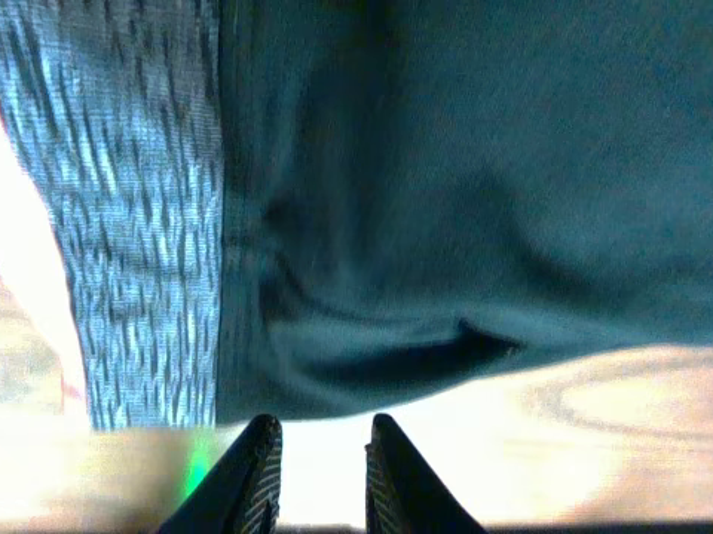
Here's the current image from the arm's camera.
Checking pixel [210, 502] against pixel [112, 512], the farther from the camera turns out to be pixel [112, 512].
